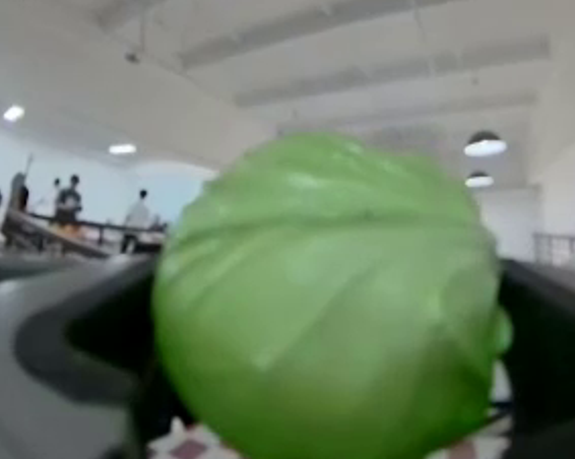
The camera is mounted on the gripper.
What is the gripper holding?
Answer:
A green cabbage
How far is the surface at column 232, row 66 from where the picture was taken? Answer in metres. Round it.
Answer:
roughly 4.2 m
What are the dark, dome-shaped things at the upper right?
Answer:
They are hanging ceiling lamps.
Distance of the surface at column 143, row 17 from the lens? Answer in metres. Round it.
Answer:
roughly 2.9 m
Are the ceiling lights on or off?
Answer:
On
